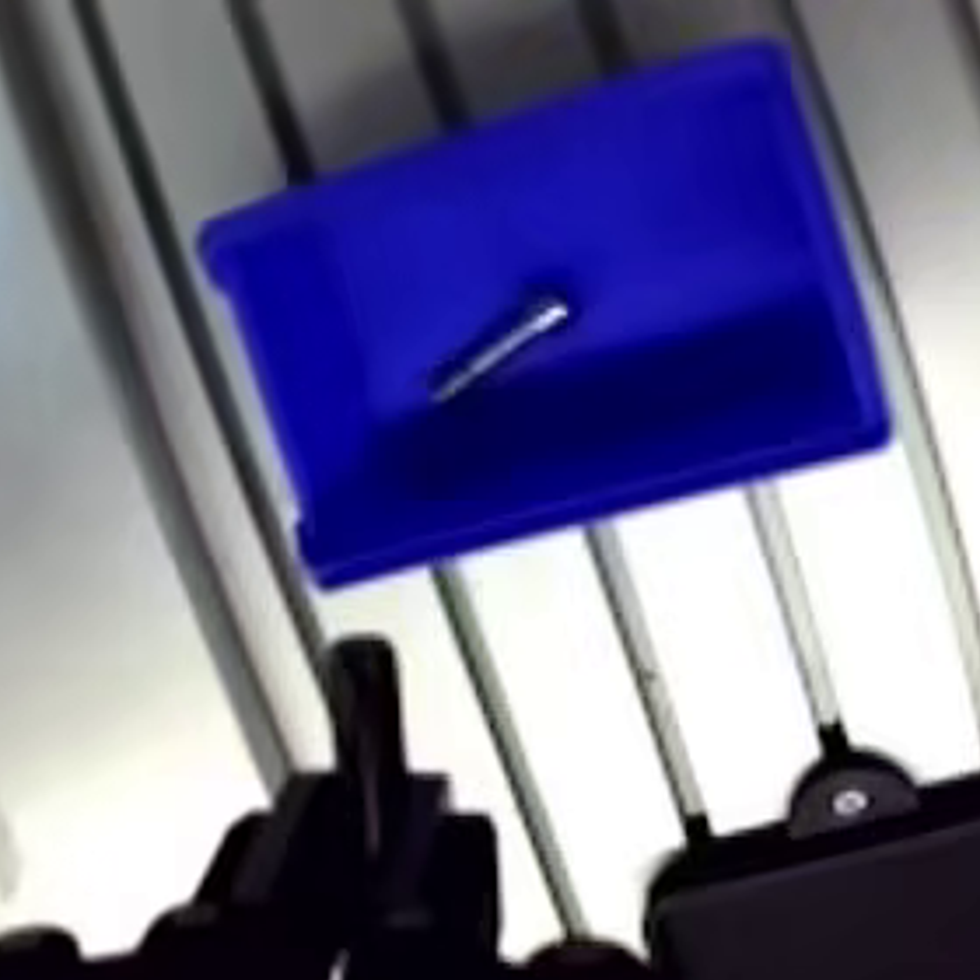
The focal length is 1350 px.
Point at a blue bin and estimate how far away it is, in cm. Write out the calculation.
Location: (628, 204)
Opposite edges: (485, 128), (603, 513)
Size in the image = √((603 - 485)² + (513 - 128)²) = 403 px
Actual size ≈ 9.9 cm
Depth = focal length × actual size / size in the image = 1350 × 9.9 / 403 = 33.2 cm
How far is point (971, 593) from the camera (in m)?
0.404
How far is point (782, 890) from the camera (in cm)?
43.2
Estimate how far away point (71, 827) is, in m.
0.448
